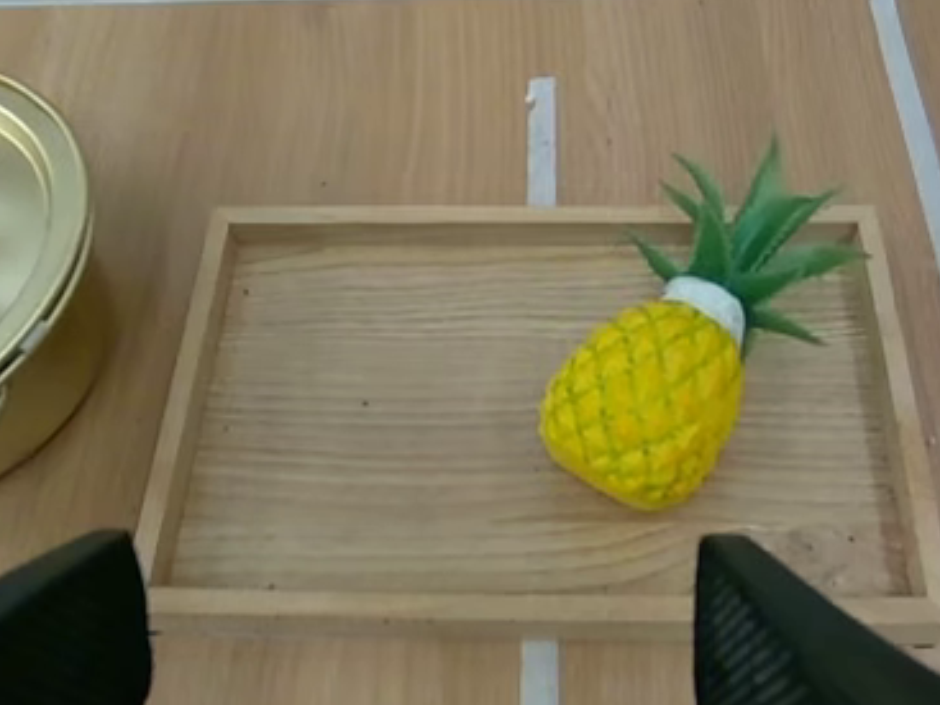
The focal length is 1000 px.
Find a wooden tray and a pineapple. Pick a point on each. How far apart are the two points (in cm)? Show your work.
Wooden tray: at (352, 478), depth ≈ 34.9 cm
Pineapple: at (641, 411), depth ≈ 29.8 cm
Offset across the image ≈ 10.0 cm
Depth offset = 34.9 - 29.8 = 5.1 cm
Total distance = √(offset across the image² + depth offset²) = √(10.0² + 5.1²) = 11.2 cm
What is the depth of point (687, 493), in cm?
31.5
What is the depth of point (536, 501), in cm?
34.3
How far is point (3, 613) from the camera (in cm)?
8.8
